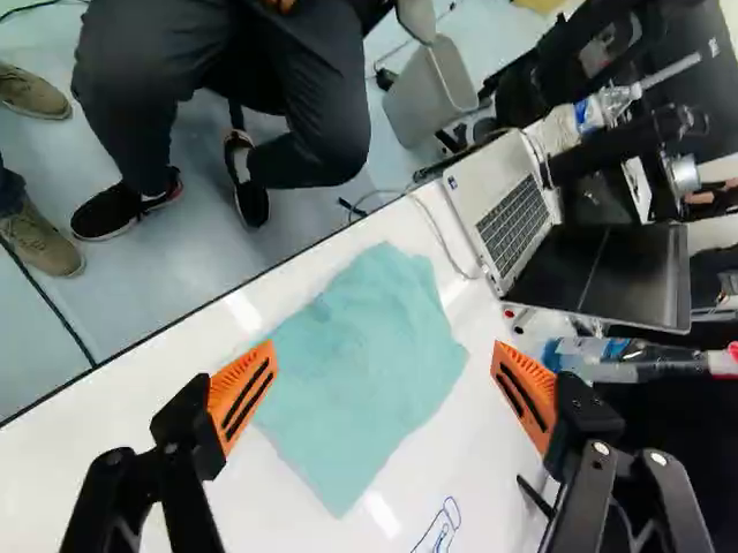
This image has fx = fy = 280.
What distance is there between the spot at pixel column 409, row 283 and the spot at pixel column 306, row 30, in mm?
Approx. 511 mm
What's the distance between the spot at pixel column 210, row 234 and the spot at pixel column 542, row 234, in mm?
Approx. 958 mm
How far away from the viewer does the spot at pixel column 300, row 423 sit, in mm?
Approx. 235 mm
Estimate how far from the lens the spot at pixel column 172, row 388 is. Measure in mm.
Approx. 196 mm
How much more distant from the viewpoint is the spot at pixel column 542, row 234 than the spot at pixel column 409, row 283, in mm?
Approx. 254 mm
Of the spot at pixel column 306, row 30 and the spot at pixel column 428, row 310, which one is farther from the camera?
The spot at pixel column 306, row 30
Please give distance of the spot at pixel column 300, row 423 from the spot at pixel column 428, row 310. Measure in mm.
Approx. 181 mm
